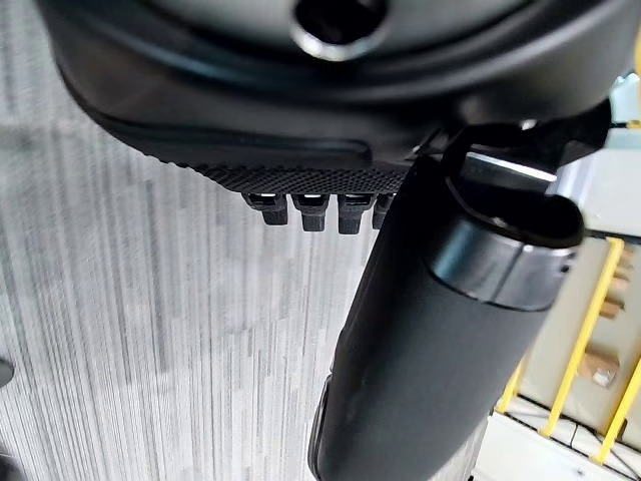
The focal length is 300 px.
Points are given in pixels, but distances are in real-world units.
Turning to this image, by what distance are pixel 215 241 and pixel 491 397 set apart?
70.0 centimetres

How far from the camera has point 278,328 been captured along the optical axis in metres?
0.90

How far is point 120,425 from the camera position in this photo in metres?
0.65

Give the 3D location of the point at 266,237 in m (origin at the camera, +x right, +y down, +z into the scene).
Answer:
(-0.180, -0.039, 0.789)

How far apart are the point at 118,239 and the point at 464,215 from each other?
0.66 meters

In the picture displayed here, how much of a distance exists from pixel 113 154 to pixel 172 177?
9.9 centimetres

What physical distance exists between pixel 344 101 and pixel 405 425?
7.2 cm

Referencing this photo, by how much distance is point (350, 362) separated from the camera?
0.08 metres

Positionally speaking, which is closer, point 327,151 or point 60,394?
point 327,151

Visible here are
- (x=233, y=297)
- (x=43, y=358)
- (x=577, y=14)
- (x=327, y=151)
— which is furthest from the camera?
(x=233, y=297)

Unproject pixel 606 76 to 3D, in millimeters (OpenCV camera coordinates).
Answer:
(40, -26, 44)

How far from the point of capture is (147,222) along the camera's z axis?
1.927ft

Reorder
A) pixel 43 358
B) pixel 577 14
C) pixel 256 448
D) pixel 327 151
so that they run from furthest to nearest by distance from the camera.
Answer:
pixel 256 448 → pixel 43 358 → pixel 327 151 → pixel 577 14

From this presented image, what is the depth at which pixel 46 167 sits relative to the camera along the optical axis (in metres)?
0.47

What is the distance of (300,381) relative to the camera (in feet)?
3.41

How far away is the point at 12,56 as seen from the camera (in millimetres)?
408

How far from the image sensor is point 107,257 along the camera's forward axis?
555 mm

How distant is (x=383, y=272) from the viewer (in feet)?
0.22

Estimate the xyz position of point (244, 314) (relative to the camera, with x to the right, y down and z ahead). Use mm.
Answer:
(-240, 161, 801)

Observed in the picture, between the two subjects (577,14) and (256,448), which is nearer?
(577,14)

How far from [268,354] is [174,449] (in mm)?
310

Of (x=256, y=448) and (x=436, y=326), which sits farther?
(x=256, y=448)

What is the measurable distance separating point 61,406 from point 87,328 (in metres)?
0.16
